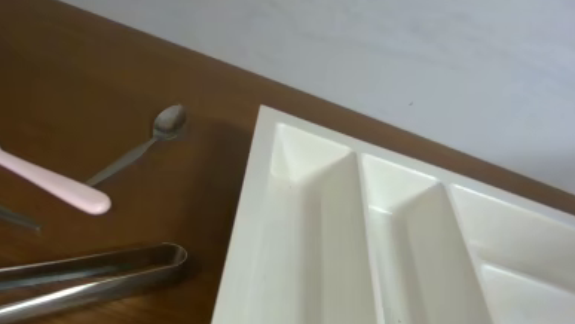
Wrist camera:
Prompt: Check whether the distance from the camera to the surface at [501, 155] is below 120 centimetres.
Response: Yes

Prompt: Is the surface at [473, 60] more in the foreground than the surface at [121, 174]?
Response: No

Prompt: How far is the surface at [20, 158] from where the picture was taken (centimeters)? Round it.
Response: It's about 34 centimetres away.

Prompt: Report the point-to-point distance between the surface at [256, 24] and the surface at [473, 60]. Give it in centimeters. Round it.
Response: Close to 25 centimetres.

Prompt: Identify whichever of the surface at [92, 164] and the surface at [239, 24] lies farther from the camera.
Response: the surface at [239, 24]

